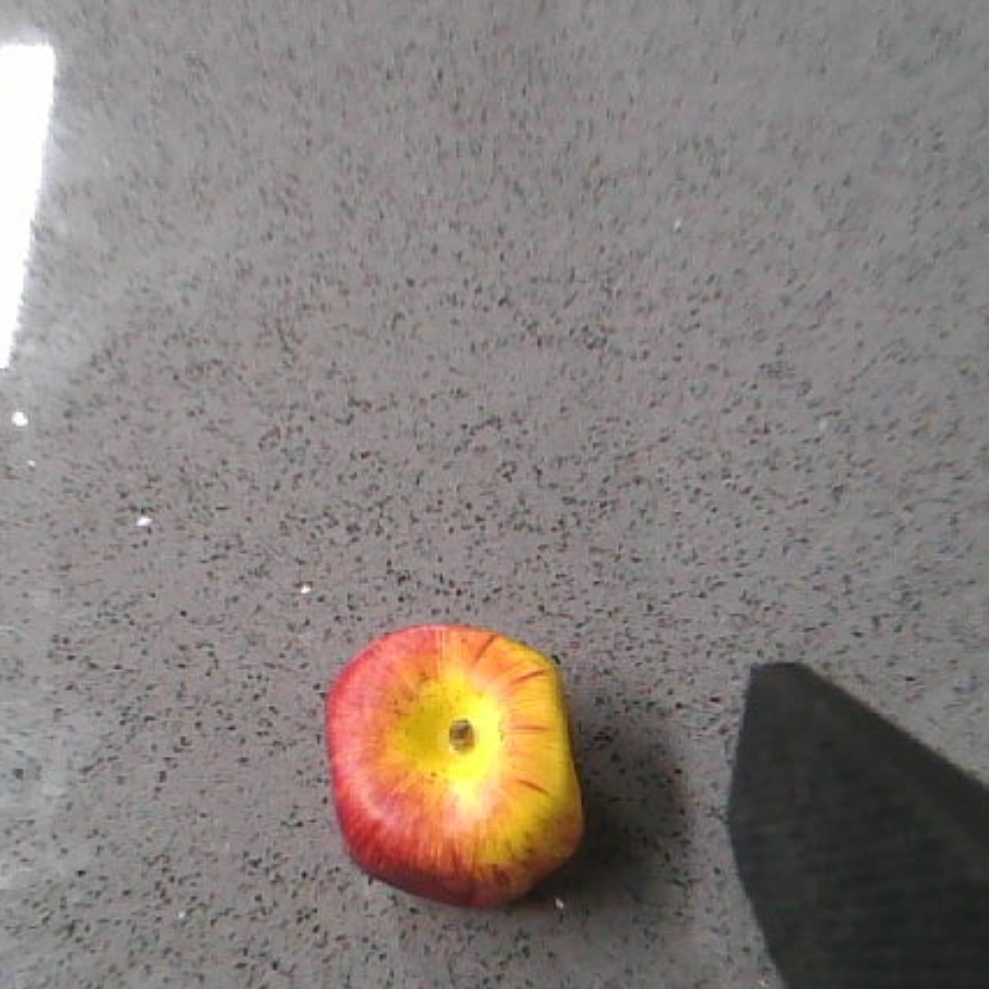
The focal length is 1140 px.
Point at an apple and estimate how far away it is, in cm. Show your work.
Pixel: (455, 765)
Opposite edges: (433, 626), (473, 906)
Apparent span = sqrt((473 - 433)^2 + (906 - 626)^2) = 283 px
Real span: about 6.9 cm
Depth = focal length * real span / apparent span = 1140 * 6.9 / 283 = 27.8 cm
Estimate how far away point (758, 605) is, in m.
0.366
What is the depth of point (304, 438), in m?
0.414
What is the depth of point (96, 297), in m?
0.460
